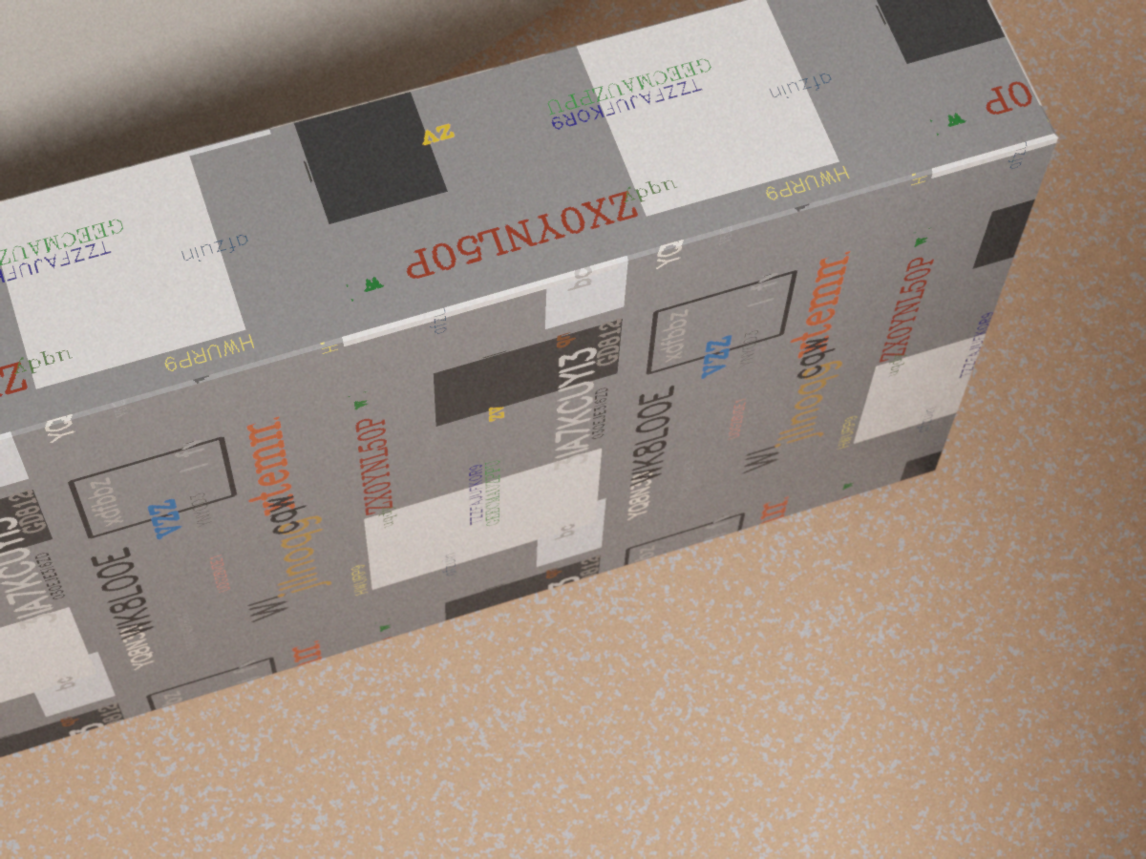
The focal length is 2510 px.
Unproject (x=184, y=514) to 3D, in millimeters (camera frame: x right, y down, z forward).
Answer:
(-89, 20, 578)

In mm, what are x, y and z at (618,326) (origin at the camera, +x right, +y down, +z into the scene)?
(10, -23, 567)

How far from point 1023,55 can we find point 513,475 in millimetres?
255

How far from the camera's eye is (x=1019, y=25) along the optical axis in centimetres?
78.3

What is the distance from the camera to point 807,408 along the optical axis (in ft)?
2.114

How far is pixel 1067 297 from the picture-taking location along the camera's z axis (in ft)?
2.431

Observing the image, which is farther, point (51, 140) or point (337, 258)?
point (51, 140)

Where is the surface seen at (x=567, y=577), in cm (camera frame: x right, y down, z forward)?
(-0.1, 4.1, 69.2)

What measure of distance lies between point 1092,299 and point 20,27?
319mm

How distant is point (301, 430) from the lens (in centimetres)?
56.0

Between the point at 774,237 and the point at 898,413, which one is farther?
the point at 898,413

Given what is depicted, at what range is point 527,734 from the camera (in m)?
0.677

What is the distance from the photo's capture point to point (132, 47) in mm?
656

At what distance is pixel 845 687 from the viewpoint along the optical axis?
26.98 inches

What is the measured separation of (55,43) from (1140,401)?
0.321 metres

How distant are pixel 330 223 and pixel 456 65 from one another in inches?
9.40

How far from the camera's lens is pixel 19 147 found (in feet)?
2.162

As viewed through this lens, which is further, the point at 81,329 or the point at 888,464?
the point at 888,464

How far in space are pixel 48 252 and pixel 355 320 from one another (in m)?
0.068

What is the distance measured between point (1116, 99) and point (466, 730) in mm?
284

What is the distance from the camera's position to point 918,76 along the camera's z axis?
56.3 centimetres
